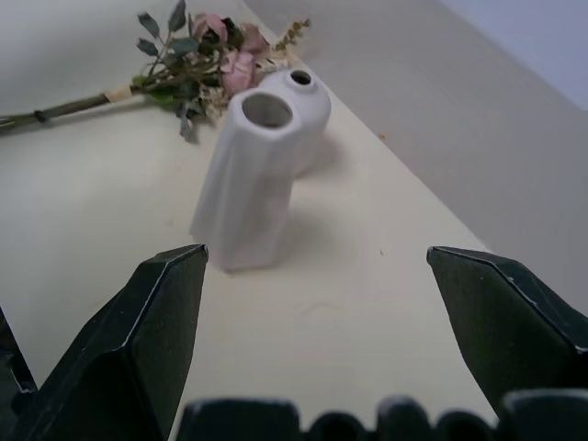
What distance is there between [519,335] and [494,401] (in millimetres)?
18

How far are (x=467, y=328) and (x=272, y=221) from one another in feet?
0.615

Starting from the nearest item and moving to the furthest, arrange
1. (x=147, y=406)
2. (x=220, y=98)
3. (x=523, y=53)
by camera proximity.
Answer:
1. (x=147, y=406)
2. (x=220, y=98)
3. (x=523, y=53)

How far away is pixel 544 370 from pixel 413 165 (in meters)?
0.400

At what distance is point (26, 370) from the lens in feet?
0.763

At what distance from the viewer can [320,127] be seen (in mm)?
326

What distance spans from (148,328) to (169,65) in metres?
0.375

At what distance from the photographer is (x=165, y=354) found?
2.78 inches

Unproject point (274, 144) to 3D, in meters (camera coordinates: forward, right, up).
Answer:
(0.207, -0.009, 0.042)

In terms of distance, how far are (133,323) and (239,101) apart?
17.1cm

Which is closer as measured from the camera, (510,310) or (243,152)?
(510,310)

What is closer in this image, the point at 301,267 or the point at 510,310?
the point at 510,310

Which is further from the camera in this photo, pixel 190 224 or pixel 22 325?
pixel 190 224

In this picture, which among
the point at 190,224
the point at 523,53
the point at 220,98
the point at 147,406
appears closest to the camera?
the point at 147,406

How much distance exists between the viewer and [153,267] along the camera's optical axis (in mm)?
74

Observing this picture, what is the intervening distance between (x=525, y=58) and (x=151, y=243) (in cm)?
66.6

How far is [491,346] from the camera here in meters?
0.077

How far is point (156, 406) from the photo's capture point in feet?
0.214

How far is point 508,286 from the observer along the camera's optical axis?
7.1 centimetres

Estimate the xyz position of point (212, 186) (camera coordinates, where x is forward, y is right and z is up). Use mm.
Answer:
(248, -53, 23)

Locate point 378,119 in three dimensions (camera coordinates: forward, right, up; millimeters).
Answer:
(465, 111, 127)

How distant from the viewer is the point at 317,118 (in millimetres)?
316

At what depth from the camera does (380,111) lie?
0.475 meters
